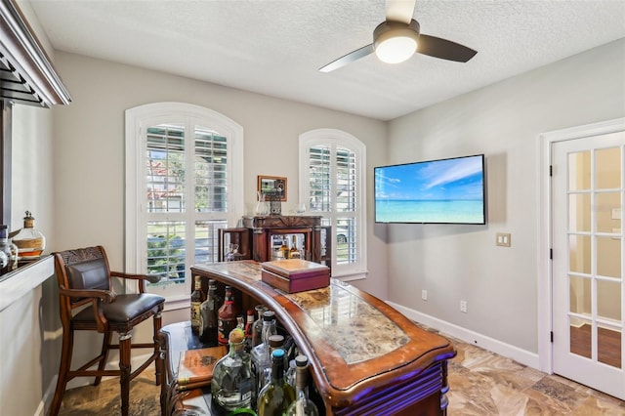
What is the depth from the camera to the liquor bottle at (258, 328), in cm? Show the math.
Edge pixels: (260, 304), (254, 346)
True size across the view ≈ 16.2 cm
Size in pixels = √((260 − 254)² + (346 − 304)²) = 42 px
Focal length ≈ 310 px
Depth = focal length × true size / size in pixels = 310 × 16.2 / 42 = 119.6 cm
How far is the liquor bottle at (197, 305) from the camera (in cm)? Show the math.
Edge pixels: (200, 276), (193, 332)
True size across the view ≈ 30.4 cm
Size in pixels = √((200 − 193)² + (332 − 276)²) = 56 px
Depth = focal length × true size / size in pixels = 310 × 30.4 / 56 = 168.3 cm
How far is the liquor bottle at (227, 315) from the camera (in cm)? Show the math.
Edge pixels: (227, 286), (227, 344)
True size across the view ≈ 27.3 cm
Size in pixels = 344 − 286 = 58 px
Depth = focal length × true size / size in pixels = 310 × 27.3 / 58 = 145.9 cm
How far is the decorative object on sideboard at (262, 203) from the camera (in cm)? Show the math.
Edge pixels: (260, 192), (260, 216)
True size across the view ≈ 25.7 cm
Size in pixels = 216 − 192 = 24 px
Depth = focal length × true size / size in pixels = 310 × 25.7 / 24 = 332.0 cm
